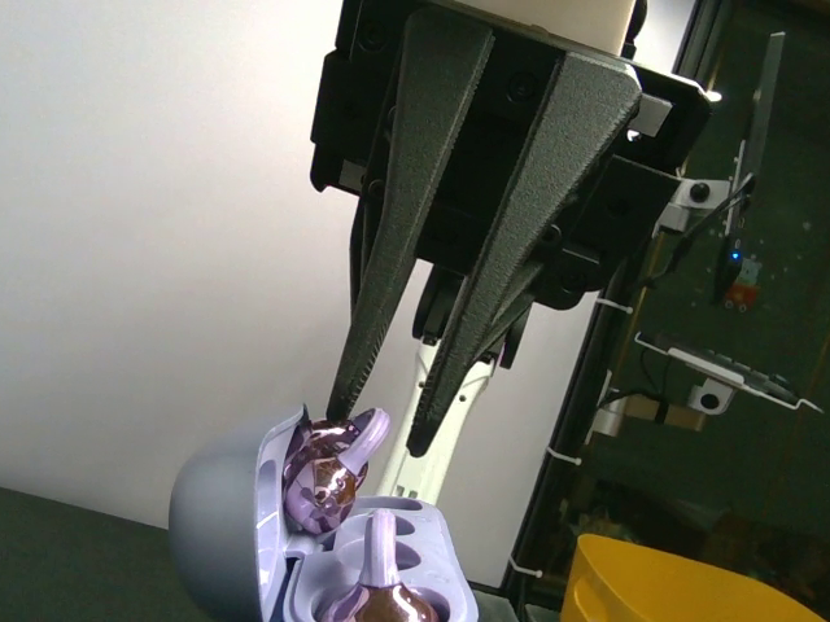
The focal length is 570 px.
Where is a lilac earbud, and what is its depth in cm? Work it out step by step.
Location: (324, 469)
Endpoints: (291, 445), (362, 479)
Apparent size = √((362 − 291)² + (479 − 445)²) = 79 px
Real size ≈ 1.5 cm
Depth = focal length × real size / apparent size = 570 × 1.5 / 79 = 10.8 cm
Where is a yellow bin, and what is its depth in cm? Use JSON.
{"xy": [637, 583], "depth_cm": 71.5}
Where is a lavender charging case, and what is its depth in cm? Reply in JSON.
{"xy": [267, 573], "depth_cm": 8.7}
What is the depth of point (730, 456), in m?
2.497
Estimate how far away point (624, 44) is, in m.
0.135
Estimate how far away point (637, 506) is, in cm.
252.1
